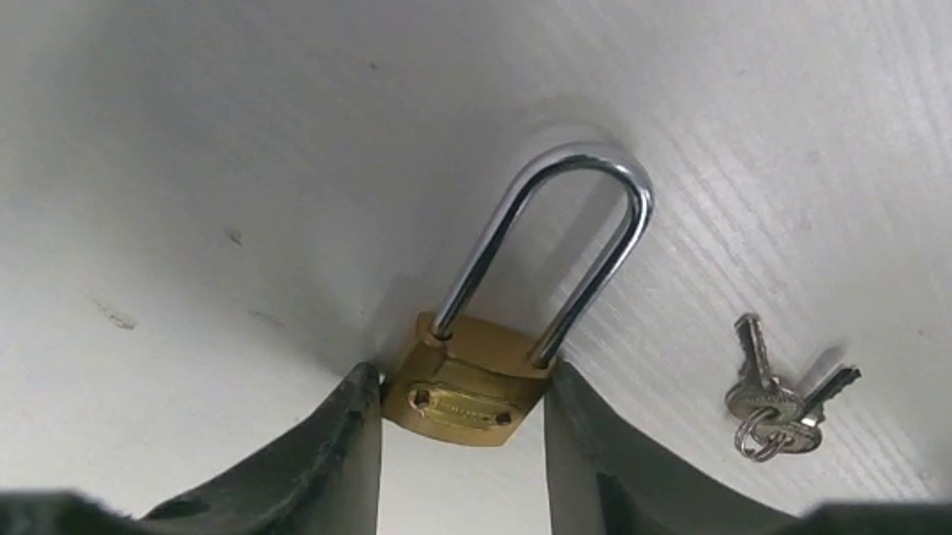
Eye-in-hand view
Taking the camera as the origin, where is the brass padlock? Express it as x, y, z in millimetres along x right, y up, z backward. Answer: (-1, -16, -137)
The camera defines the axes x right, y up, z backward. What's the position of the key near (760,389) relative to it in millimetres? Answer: (62, -20, -149)
